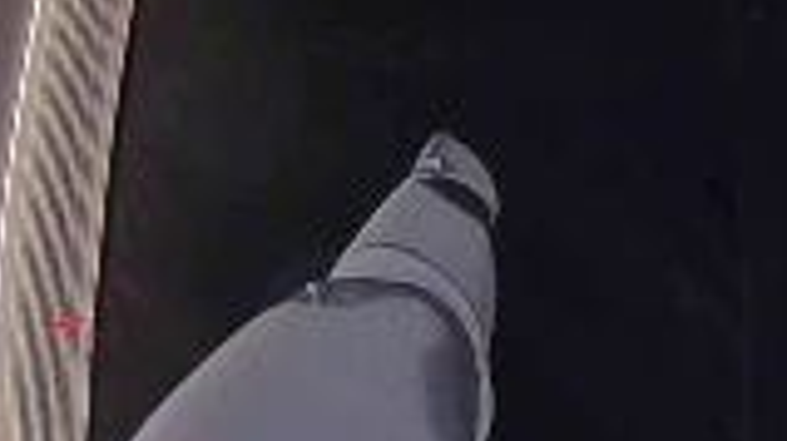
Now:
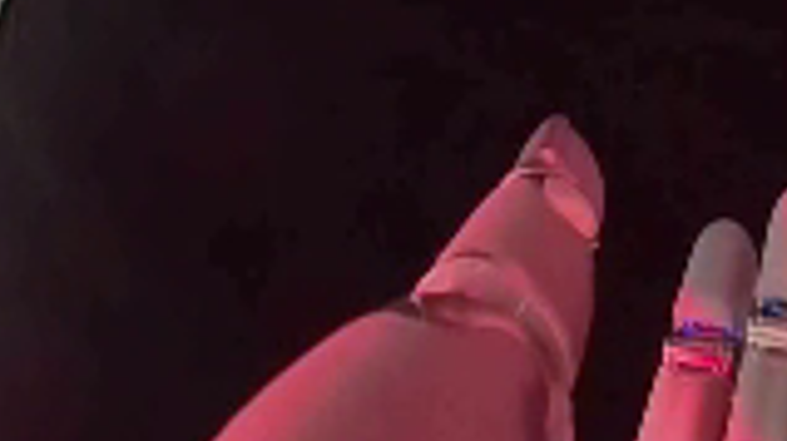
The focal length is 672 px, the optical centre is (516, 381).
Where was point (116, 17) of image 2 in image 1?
[213, 164]
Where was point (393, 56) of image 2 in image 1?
[493, 94]
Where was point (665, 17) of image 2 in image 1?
out of view
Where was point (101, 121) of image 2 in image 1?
[228, 269]
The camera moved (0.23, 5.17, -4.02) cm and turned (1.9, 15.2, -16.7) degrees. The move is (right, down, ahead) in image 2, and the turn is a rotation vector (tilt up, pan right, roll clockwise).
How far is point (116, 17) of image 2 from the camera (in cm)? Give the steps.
In image 1: (213, 164)
Lens distortion: too large to triangulate
Depth by eye ≈ 91.6 cm
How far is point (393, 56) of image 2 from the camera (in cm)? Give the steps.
In image 1: (493, 94)
Lens distortion: too large to triangulate
Depth by eye ≈ 77.9 cm
